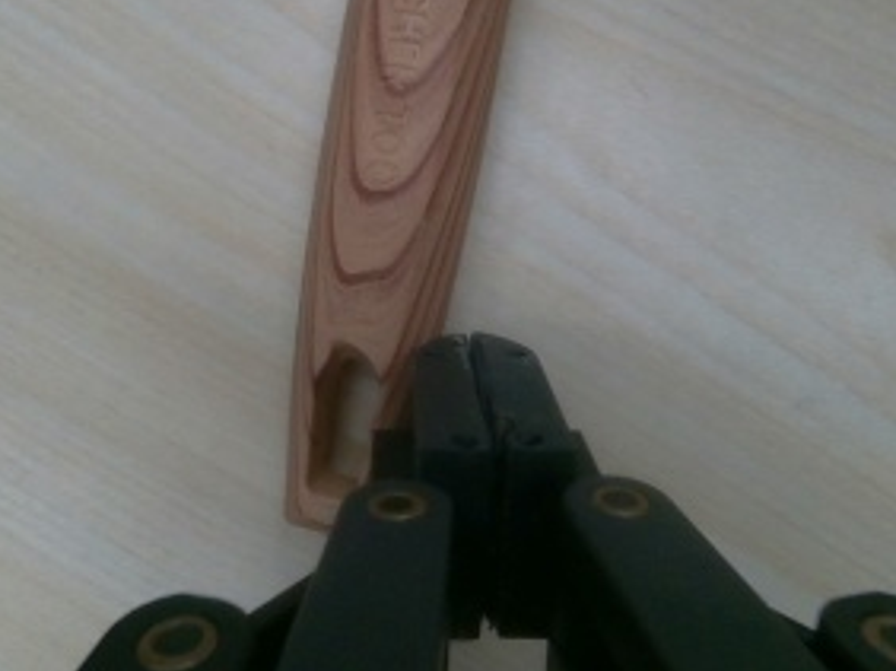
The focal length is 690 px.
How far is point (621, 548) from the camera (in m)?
0.063
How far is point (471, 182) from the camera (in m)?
0.106
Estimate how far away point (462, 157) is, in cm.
10.4
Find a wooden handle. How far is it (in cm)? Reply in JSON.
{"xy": [424, 33], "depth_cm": 10.1}
